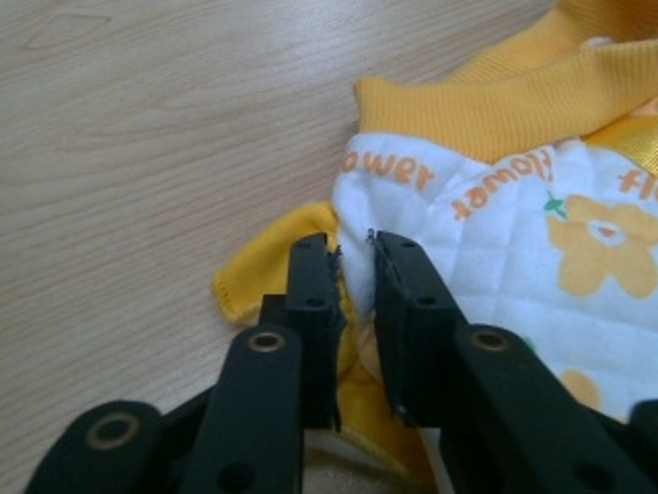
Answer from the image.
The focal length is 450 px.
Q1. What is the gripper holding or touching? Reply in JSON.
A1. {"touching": "white and yellow garment"}

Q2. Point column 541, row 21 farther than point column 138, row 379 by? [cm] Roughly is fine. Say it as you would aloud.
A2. Five centimetres

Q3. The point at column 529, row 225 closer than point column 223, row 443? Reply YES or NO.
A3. NO

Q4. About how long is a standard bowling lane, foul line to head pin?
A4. About 18 metres (60 feet)

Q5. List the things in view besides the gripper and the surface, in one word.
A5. Garment

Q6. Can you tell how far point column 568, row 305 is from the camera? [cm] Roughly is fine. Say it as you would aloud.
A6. Ten centimetres

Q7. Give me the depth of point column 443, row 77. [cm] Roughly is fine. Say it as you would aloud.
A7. Fifteen centimetres

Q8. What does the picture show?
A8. A black two-jawed gripper is at a white quilted garment with yellow trim and a flower print, lying on a light wood-grain surface.

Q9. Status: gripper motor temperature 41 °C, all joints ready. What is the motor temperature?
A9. 41 °C

